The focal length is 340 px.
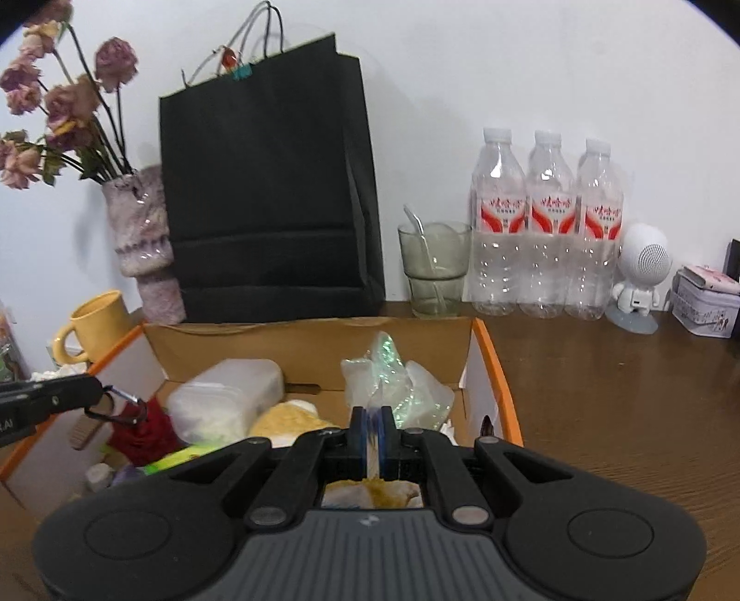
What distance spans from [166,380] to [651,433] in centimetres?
48.1

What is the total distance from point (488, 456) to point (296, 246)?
0.313 metres

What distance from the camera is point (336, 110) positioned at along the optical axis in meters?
0.265

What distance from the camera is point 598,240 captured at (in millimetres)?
326

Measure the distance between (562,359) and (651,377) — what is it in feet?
0.356

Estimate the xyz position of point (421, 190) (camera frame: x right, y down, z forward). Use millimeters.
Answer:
(62, -178, 402)

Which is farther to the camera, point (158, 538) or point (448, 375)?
point (448, 375)

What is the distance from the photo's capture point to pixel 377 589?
0.127 ft

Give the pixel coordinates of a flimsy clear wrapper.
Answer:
(395, 385)

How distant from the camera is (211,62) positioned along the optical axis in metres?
0.344

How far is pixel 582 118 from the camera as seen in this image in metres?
0.301

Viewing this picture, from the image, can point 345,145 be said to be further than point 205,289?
No

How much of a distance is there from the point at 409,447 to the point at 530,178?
35.5cm

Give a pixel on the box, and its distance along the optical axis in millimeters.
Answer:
(495, 370), 195 millimeters

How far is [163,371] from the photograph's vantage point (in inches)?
12.85

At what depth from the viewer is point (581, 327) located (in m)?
0.368

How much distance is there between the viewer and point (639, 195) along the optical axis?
32.6 cm

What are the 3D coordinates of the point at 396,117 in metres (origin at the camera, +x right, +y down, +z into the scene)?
(0.030, -0.263, 0.359)

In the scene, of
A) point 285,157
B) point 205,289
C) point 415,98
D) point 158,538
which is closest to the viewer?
point 158,538
